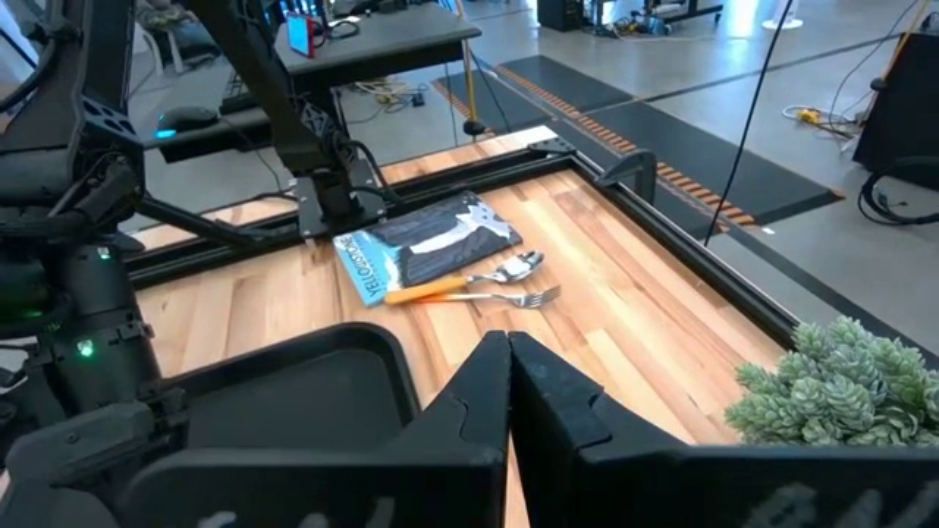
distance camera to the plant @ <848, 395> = 25.2 cm
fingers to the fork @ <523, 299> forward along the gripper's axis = 39.3 cm
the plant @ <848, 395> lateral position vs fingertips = 19.4 cm to the right
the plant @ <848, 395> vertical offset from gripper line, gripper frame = 9.6 cm down
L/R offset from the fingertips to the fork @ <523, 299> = 5.3 cm to the right
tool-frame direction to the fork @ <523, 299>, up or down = down
